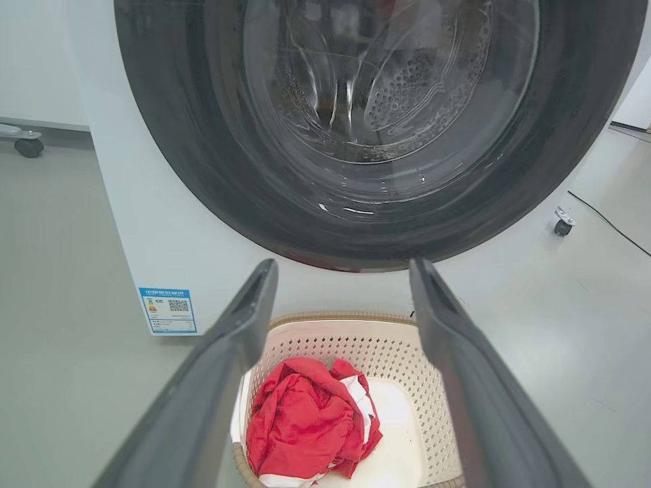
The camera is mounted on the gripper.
Distance of the spot at (436,24) from the lens? (in inches)
Answer:
Maybe 13.6 inches.
Distance from camera to the basket @ (375,339): does it exceed 30 inches?
Answer:
No
Less than 6 inches from the camera: is that where the spot at (533,19) is?
Answer:
No
Does the spot at (70,245) fall at a range of less than 17 inches from the camera?
Answer:
No
